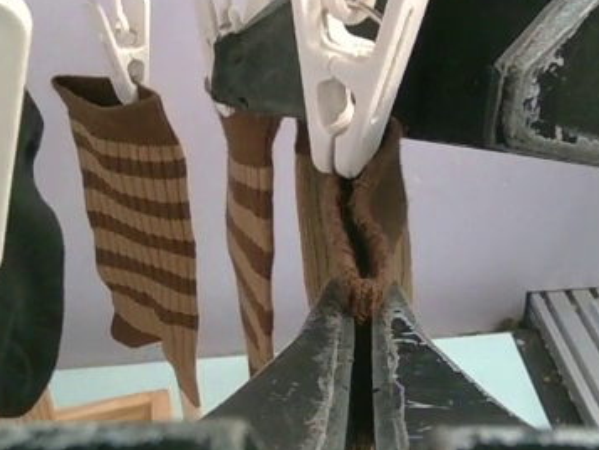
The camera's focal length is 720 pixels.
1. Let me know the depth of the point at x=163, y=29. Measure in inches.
about 26.4 inches
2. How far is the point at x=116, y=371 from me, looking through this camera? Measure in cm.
about 77.4 centimeters
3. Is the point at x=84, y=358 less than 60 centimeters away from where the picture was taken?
no
